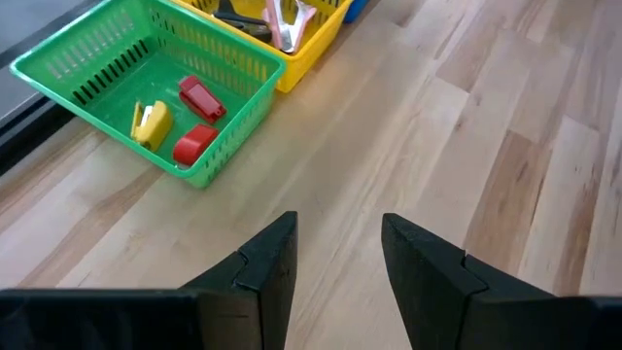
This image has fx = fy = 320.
State the position of the yellow stapler relative to the fingertips of the gripper as x, y, z values in centimeters, with the camera axes being x right, y down, z forward.

(-13.3, -5.9, 12.9)

